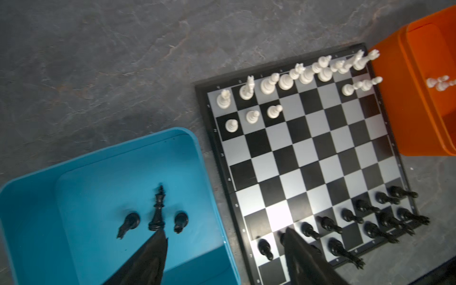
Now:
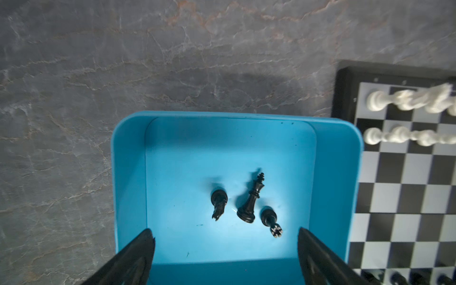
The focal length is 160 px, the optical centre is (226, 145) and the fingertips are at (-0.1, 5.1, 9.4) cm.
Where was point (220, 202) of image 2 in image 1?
[125, 223]
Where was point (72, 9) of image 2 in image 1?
out of view
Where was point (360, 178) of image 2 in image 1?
[232, 161]
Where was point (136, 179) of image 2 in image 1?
[48, 229]
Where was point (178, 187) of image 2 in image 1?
[94, 224]
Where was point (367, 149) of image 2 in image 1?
[232, 136]
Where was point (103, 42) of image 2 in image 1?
[2, 136]
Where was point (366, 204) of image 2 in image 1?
[252, 177]
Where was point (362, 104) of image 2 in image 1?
[215, 106]
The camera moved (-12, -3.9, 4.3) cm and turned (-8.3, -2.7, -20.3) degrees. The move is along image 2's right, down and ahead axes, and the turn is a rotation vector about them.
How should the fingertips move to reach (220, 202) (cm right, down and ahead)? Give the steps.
In image 1: (125, 223)
Lens distortion: small
Without the rotation = (125, 223) rotated by (8.3, 2.7, 20.3) degrees = (124, 160)
Shift in x = 124 − 220 = -96 px
Pixels from centre = 124 − 226 = -102 px
Depth = (focal length × move right − pixels from centre × move ahead) ÷ shift = (160 × (-12) − (-102) × 4.3) ÷ (-96) = (-1920 − (-438.6)) ÷ (-96) = -1481.4 ÷ (-96) = 15.4 cm
Right of the camera ≈ -0.6 cm
Down from the camera ≈ 5.2 cm
Offset = (right, down, depth) − fingertips = (-0.6, 5.2, 15.4) − (-0.1, 5.1, 9.4) = (-0.5, 0.1, 6.0) cm
Would closing now pinch that exact spot? no
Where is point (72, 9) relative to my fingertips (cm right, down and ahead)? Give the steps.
In image 1: out of view, so can't triangulate
Depth ≈ 14.6 cm
Right of the camera ≈ -14.1 cm
Down from the camera ≈ -11.6 cm
Offset = (right, down, depth) − fingertips = (-14.1, -11.6, 14.6) − (-0.1, 5.1, 9.4) = (-14.0, -16.7, 5.2) cm
Would closing now pinch that exact spot? no
